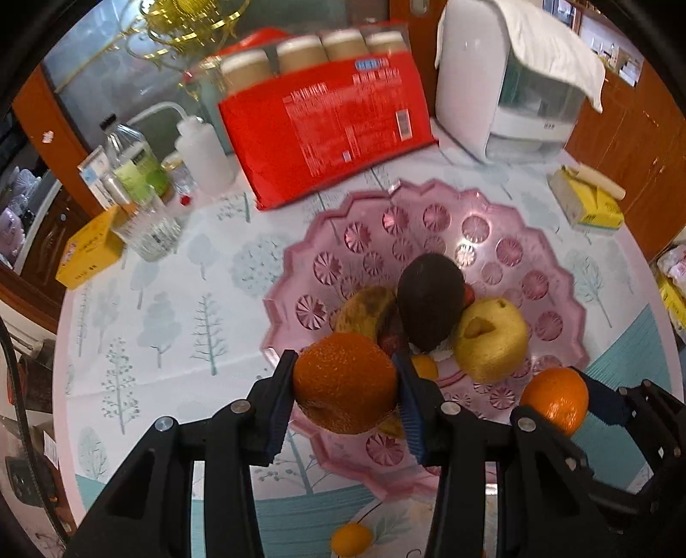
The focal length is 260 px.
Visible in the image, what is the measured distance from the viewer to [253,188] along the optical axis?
0.962 feet

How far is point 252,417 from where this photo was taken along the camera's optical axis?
75 millimetres

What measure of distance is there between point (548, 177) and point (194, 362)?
24.21 inches

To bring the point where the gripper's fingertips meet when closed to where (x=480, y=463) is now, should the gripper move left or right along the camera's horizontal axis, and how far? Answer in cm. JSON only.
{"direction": "right", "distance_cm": 3.7}

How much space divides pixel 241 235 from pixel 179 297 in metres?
0.111

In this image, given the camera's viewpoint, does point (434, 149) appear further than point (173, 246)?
Yes

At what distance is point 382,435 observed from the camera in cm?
16.9

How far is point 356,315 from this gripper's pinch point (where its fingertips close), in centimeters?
7.5

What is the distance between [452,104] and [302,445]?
1.635ft

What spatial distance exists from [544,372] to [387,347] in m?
0.122

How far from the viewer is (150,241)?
28.9 cm

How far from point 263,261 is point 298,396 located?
22.2 centimetres

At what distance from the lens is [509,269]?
229 mm

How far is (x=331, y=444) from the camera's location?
149 millimetres

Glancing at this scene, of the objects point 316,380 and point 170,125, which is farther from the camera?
point 170,125

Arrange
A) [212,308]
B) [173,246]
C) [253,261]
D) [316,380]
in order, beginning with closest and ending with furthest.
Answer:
[316,380] < [212,308] < [253,261] < [173,246]

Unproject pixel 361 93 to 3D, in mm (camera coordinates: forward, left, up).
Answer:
(254, -24, 240)

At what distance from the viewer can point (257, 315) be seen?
0.868 ft

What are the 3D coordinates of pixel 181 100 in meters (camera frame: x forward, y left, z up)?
(0.312, 0.286, 0.340)

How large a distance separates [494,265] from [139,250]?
445 mm

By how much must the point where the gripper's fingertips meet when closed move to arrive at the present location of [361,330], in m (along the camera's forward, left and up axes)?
(0.063, -0.015, 0.005)

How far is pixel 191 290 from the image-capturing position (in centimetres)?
28.5

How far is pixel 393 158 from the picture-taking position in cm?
36.1

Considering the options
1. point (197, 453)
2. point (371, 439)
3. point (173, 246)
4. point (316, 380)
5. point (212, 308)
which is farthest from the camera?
point (173, 246)

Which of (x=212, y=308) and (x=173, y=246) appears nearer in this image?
(x=212, y=308)

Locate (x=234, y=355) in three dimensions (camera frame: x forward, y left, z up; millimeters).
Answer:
(246, 108, -65)

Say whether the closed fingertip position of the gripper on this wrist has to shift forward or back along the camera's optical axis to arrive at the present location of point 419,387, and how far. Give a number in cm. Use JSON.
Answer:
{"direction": "back", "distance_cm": 4.1}
